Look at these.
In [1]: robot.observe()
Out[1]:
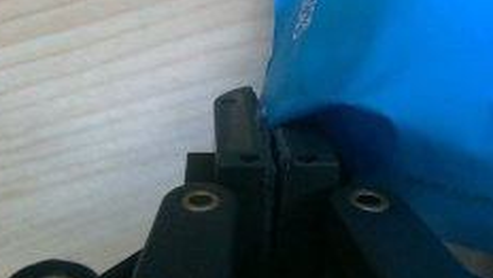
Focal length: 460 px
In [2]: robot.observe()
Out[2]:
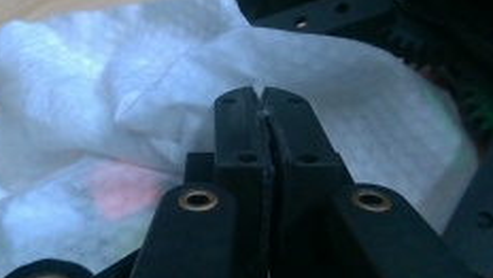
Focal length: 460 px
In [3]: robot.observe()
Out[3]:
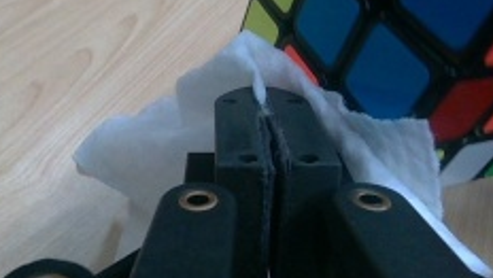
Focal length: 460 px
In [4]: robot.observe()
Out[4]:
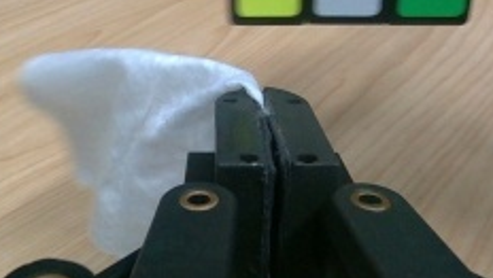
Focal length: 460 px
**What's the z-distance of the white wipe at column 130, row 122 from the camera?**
About 14 cm.

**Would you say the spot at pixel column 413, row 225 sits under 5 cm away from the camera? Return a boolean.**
False

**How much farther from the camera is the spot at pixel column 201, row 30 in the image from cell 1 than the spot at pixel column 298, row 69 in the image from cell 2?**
3 cm.

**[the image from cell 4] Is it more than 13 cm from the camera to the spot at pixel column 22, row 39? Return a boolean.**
True

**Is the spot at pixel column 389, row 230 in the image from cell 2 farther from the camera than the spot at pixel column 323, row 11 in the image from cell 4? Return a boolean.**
False

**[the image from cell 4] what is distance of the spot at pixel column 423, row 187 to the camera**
About 23 cm.

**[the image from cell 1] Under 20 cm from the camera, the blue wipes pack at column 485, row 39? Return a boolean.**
True

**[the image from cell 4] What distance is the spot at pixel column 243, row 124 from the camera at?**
About 9 cm.

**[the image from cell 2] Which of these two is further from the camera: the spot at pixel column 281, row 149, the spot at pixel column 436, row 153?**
The spot at pixel column 436, row 153.

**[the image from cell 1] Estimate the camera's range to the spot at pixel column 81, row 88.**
About 14 cm.

